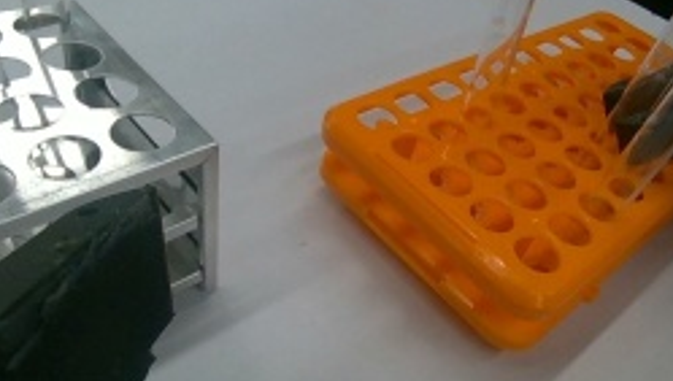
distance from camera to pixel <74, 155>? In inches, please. approximately 7 inches
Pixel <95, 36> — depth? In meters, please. approximately 0.22 meters
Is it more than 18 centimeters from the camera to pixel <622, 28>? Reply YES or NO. YES
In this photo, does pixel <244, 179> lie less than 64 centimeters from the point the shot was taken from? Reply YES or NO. YES
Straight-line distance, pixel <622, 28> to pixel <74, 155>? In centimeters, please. approximately 33 centimeters
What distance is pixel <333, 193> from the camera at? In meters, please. approximately 0.29 meters
